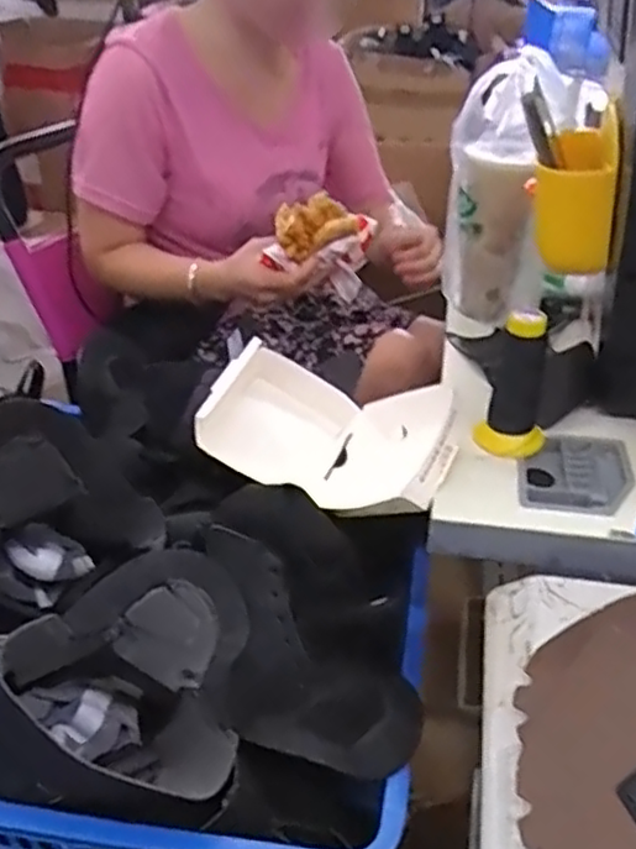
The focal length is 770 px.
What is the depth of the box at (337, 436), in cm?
70.4
